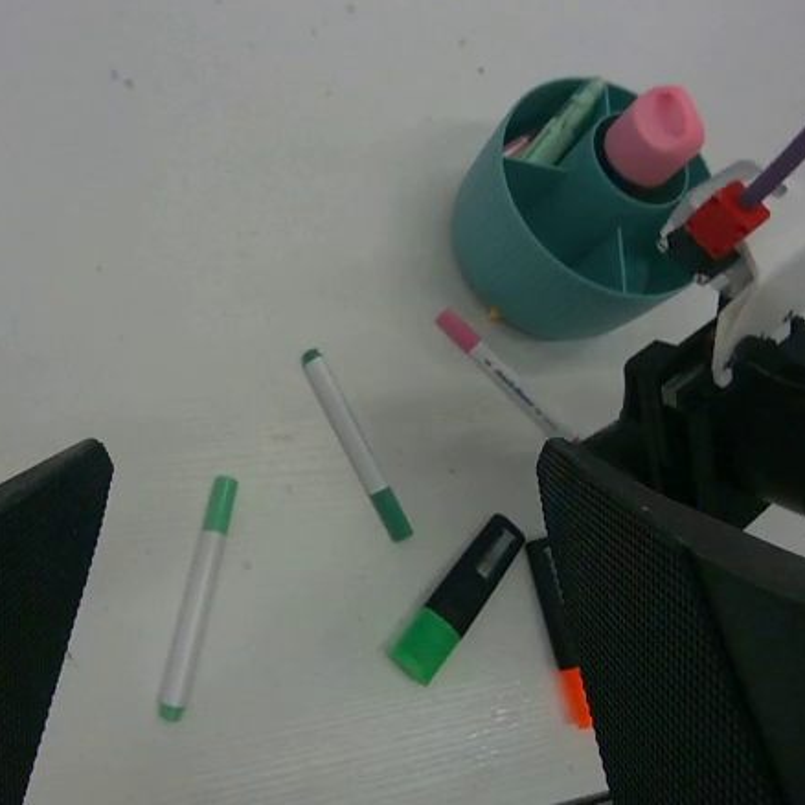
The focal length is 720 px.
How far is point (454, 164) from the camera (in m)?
0.51
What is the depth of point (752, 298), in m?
0.26
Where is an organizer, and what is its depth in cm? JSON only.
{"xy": [544, 263], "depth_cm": 39.3}
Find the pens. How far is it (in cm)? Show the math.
Position in the image: (199, 594)
Opposite edges: (167, 721), (228, 476)
Span in pixels = sqrt((228 - 167)^2 + (721 - 476)^2) = 252 px
Physical span: about 12.4 cm
Depth = focal length * physical span / span in pixels = 720 * 12.4 / 252 = 35.4 cm
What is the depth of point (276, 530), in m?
0.40
